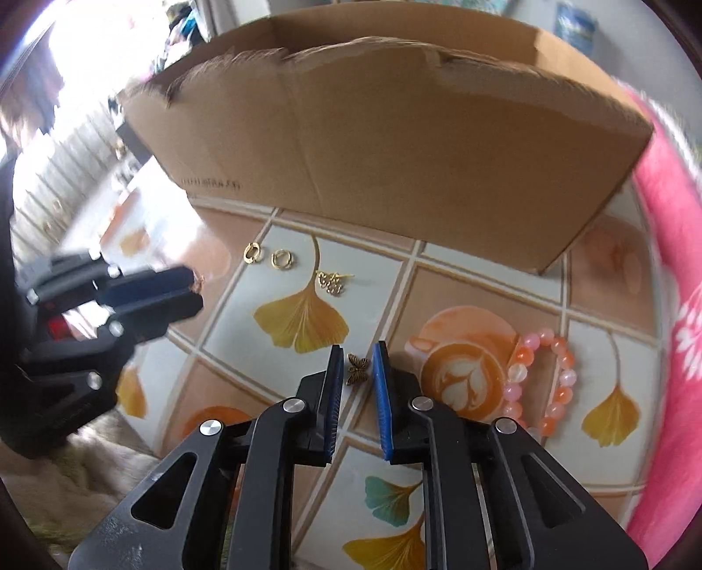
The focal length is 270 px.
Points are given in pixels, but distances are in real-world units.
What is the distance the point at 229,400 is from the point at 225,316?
1.66 inches

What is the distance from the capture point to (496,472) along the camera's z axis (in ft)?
0.17

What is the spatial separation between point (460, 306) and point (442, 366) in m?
0.03

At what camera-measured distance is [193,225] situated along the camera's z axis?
153mm

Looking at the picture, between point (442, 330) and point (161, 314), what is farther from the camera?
point (442, 330)

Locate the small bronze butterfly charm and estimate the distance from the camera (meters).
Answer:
[358,369], 0.110 meters

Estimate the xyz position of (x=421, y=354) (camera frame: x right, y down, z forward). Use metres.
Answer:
(0.027, 0.028, 0.110)

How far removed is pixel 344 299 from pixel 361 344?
0.075ft

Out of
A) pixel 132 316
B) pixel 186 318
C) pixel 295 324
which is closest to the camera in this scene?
pixel 132 316

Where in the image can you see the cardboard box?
(395, 145)

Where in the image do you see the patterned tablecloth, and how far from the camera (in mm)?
(483, 281), 121 mm

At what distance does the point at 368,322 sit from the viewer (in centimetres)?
11.8

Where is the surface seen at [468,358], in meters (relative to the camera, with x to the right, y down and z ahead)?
(0.048, 0.030, 0.107)

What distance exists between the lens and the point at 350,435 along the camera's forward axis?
0.10 meters

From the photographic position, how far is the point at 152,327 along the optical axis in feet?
0.27

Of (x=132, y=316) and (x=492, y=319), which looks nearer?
(x=132, y=316)

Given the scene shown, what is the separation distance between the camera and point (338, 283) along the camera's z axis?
0.416 ft

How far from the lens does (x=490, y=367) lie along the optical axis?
105 mm

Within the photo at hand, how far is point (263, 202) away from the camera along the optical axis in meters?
0.15
